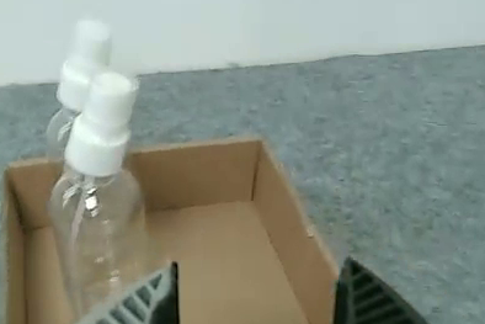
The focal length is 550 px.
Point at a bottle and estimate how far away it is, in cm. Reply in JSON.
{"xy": [96, 205], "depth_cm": 23.2}
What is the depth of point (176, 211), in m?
0.349
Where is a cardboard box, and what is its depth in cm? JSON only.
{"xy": [255, 239], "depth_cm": 33.5}
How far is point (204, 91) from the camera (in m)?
0.460
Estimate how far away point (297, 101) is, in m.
0.456
